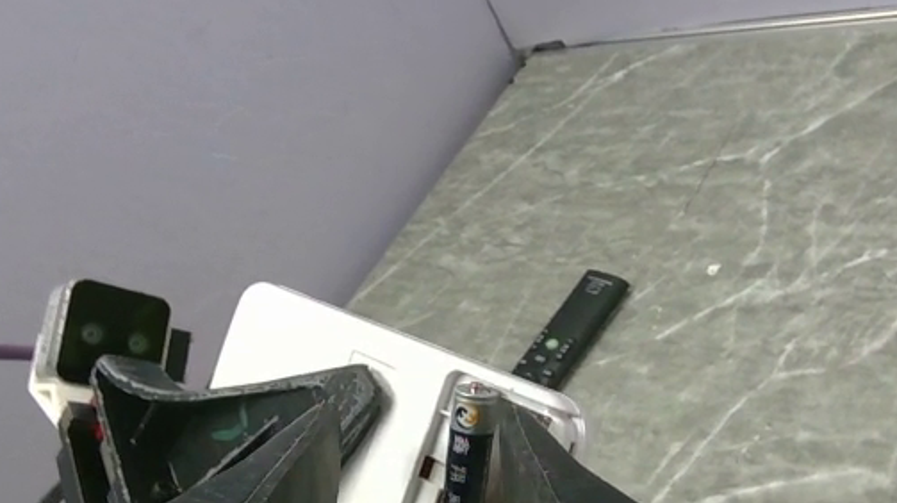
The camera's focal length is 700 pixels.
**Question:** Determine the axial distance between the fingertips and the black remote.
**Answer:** 27.9cm

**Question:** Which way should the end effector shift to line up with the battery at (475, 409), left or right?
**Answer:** right

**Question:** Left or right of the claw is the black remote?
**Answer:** right

